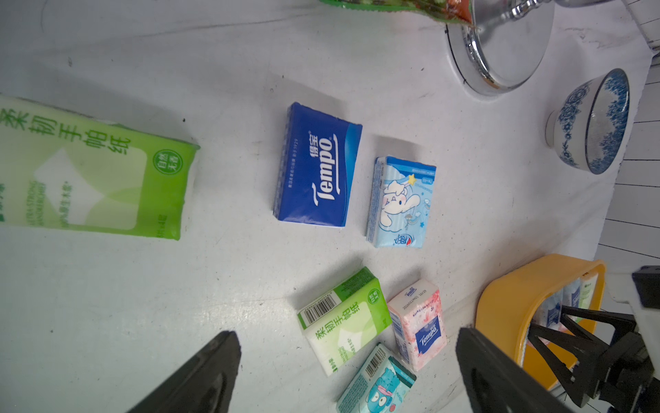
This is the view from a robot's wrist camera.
Which 3D move takes the green packet at x=90, y=175 to the dark blue Tempo packet at x=321, y=141, stated as camera left/right, up/down and forward/back distances? In centimetres, please.
Answer:
right by 10.5 cm, then up by 2.8 cm, then forward by 4.8 cm
Would a finger opening of 7 cm be too small for the dark blue Tempo packet at x=321, y=141?
Answer:
no
